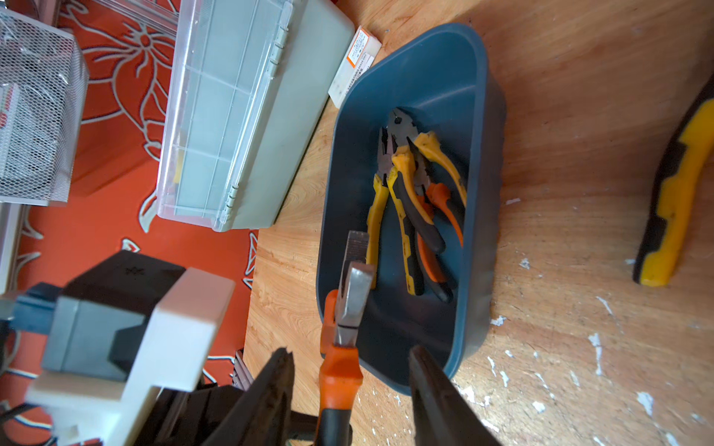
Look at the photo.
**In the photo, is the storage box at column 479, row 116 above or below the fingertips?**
above

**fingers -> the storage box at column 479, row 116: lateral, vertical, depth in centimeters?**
7.6 cm to the right, 7.2 cm up, 9.8 cm forward

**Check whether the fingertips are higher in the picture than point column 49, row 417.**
yes

